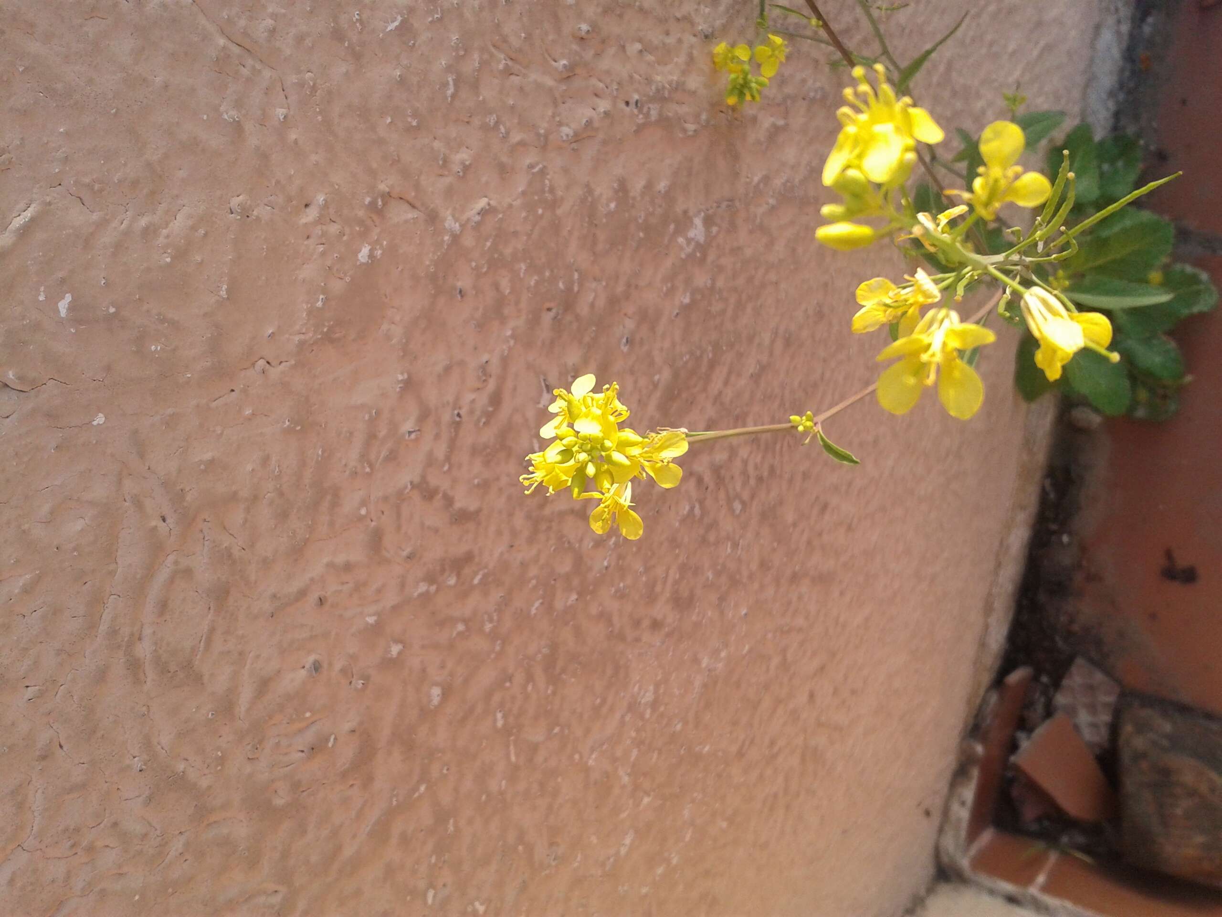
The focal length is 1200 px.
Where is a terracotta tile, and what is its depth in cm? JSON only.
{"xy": [997, 747], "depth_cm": 78.1}
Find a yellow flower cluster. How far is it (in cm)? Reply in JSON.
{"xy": [871, 156], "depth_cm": 29.0}
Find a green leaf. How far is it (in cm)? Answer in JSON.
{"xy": [1115, 293], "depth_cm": 52.4}
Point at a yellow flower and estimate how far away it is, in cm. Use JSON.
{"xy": [601, 453], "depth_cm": 33.9}
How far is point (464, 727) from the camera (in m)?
0.428
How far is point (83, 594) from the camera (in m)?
0.336
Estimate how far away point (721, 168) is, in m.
0.471
